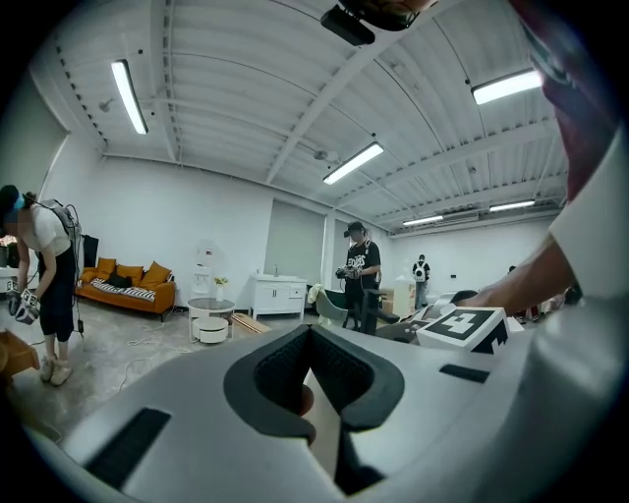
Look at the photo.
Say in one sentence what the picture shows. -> The picture shows a fisheye view past a gripper's dark jaws into a white-walled room with several people, a sofa and other furniture.
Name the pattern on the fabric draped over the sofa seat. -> Black and white stripes
How far is the white cabinet located at (280, 296) from me, looking through this camera? -> 247 cm
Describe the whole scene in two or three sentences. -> A wide fisheye view shows a bright room with white walls, a beamed white ceiling and long strip lights. Several people stand around the room, one bending forward at the left and one in a black cap and dark T-shirt near the middle, with an orange sofa, a small round table and a white cabinet along the wall. In the foreground are a grey device with dark gripper jaws and a person's arm beside a block with a black-and-white marker.
Judging from the image, how far is the point at (207, 130) from the white cabinet located at (280, 296)? -> 288 cm
